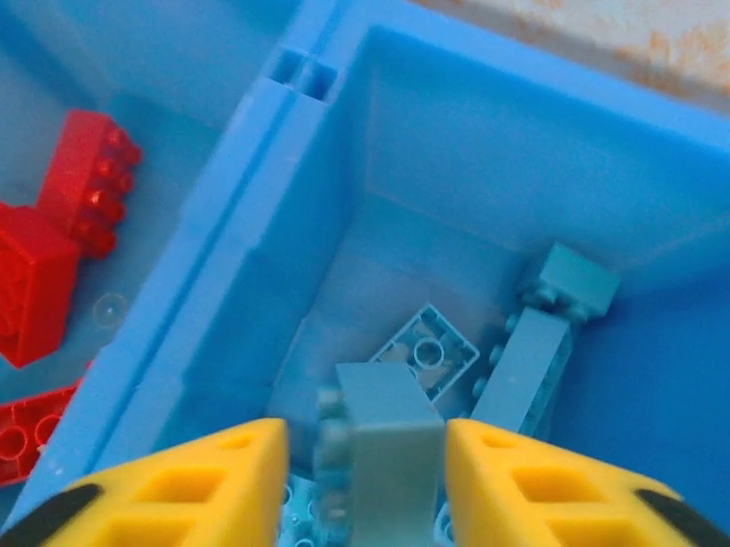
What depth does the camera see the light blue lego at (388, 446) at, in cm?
The estimated depth of the light blue lego at (388, 446) from the camera is 8.9 centimetres.
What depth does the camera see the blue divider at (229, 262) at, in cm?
The estimated depth of the blue divider at (229, 262) from the camera is 11.4 centimetres.
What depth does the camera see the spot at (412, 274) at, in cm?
The estimated depth of the spot at (412, 274) from the camera is 22.5 centimetres.
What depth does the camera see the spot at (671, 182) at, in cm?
The estimated depth of the spot at (671, 182) from the camera is 13.9 centimetres.
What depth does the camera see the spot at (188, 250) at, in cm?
The estimated depth of the spot at (188, 250) from the camera is 11.4 centimetres.
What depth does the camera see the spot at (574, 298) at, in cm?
The estimated depth of the spot at (574, 298) from the camera is 19.2 centimetres.
